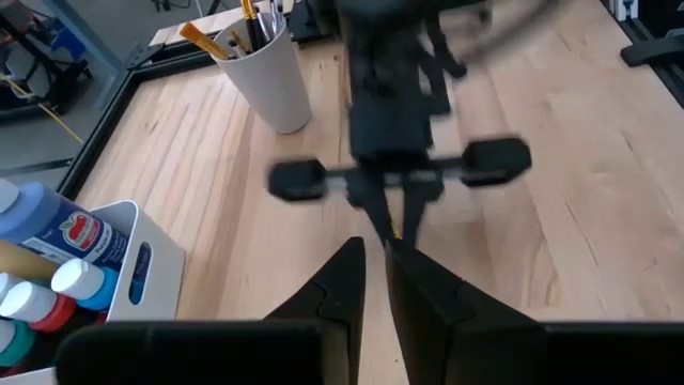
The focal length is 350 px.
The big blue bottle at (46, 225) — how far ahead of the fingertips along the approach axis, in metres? about 0.147 metres
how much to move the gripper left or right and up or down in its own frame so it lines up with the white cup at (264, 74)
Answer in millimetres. 96 millimetres to the left / 51 millimetres up
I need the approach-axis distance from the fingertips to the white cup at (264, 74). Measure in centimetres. about 29.1 centimetres
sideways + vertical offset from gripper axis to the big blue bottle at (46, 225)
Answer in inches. 9.6 inches to the left / 2.3 inches down
